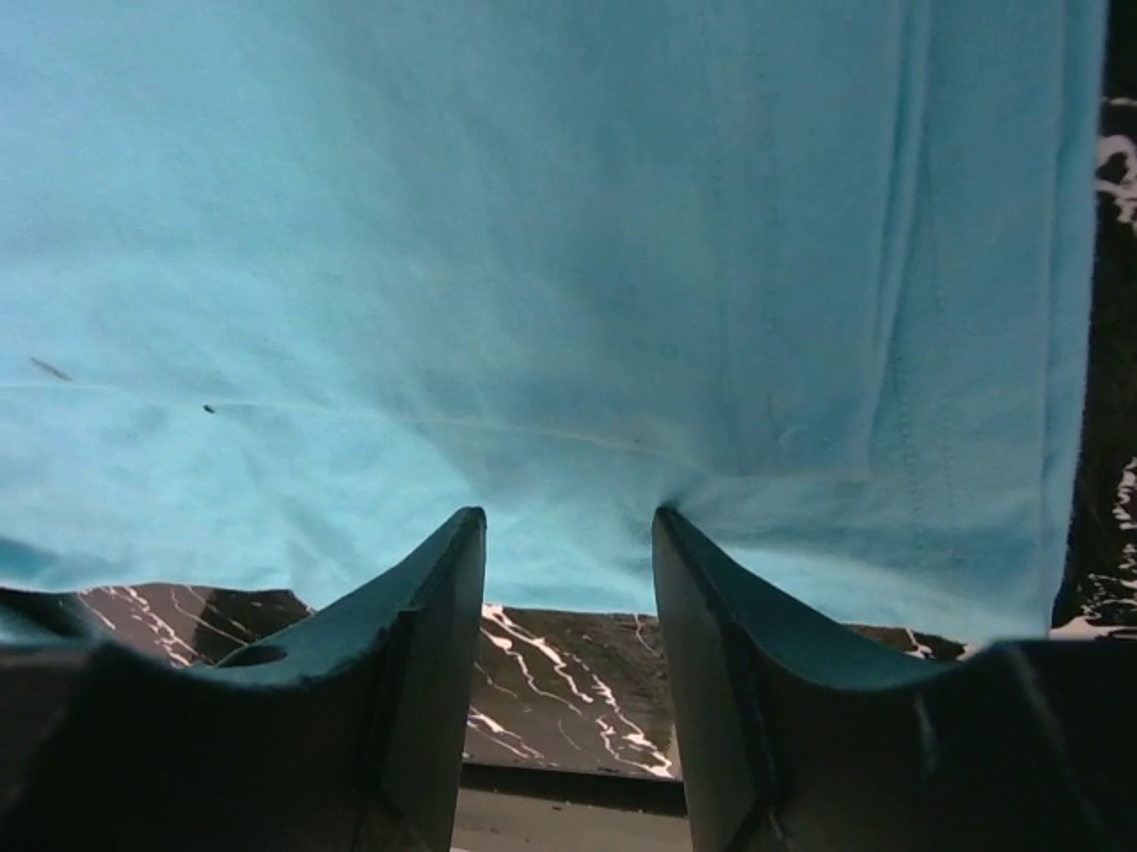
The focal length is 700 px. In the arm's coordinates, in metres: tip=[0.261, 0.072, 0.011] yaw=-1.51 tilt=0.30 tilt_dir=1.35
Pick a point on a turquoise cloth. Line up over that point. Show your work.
Turquoise cloth: at (361, 267)
Spot straight below the gripper: (572, 510)
Offset right in the image ~ -0.036 m
Offset up in the image ~ 0.056 m
Image right, in the arm's axes = (cos(yaw), sin(yaw)) = (cos(-1.51), sin(-1.51)) = (0.061, -0.998)
Image up, in the arm's axes = (-sin(yaw), cos(yaw)) = (0.998, 0.061)
Move = offset right * image right + offset up * image up = -0.036 * (0.061, -0.998) + 0.056 * (0.998, 0.061) = (0.054, 0.039) m
New position = tip + move = (0.261, 0.072) + (0.054, 0.039) = (0.315, 0.111) m
Distance to move = sqrt(0.054**2 + 0.039**2) = 0.067 m
Lined up before the move (within 0.02 m)? 0.067 >= 0.02, so no
